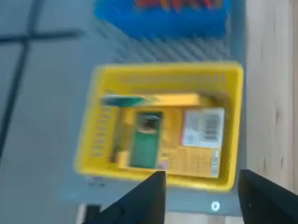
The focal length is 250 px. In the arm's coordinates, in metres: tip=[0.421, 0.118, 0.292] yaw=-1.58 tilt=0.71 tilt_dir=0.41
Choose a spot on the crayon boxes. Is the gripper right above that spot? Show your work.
Crayon boxes: pixel (164, 141)
Spot straight below the gripper: (255, 202)
Offset right in the picture ≈ -0.074 m
Offset up in the picture ≈ 0.057 m
Picture right, in the arm's axes = (cos(yaw), sin(yaw)) = (cos(-1.58), sin(-1.58)) = (-0.009, -1.000)
Picture up, in the arm's axes = (-sin(yaw), cos(yaw)) = (1.000, -0.009)
Move = offset right * picture right + offset up * picture up = -0.074 * (-0.009, -1.000) + 0.057 * (1.000, -0.009) = (0.058, 0.073) m
Goal = tip + move = (0.421, 0.118) + (0.058, 0.073) = (0.479, 0.191) m
Distance to move = sqrt(0.058^2 + 0.073^2) = 0.093 m
Lined up (within 0.02 m)? 0.093 >= 0.02, so no
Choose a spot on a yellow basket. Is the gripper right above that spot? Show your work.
Yellow basket: pixel (99, 128)
Spot straight below the gripper: (255, 202)
Offset right in the picture ≈ -0.138 m
Offset up in the picture ≈ 0.072 m
Picture right, in the arm's axes = (cos(yaw), sin(yaw)) = (cos(-1.58), sin(-1.58)) = (-0.009, -1.000)
Picture up, in the arm's axes = (-sin(yaw), cos(yaw)) = (1.000, -0.009)
Move = offset right * picture right + offset up * picture up = -0.138 * (-0.009, -1.000) + 0.072 * (1.000, -0.009) = (0.073, 0.137) m
Goal = tip + move = (0.421, 0.118) + (0.073, 0.137) = (0.494, 0.255) m
Distance to move = sqrt(0.073^2 + 0.137^2) = 0.155 m
Lined up (within 0.02 m)? 0.155 >= 0.02, so no
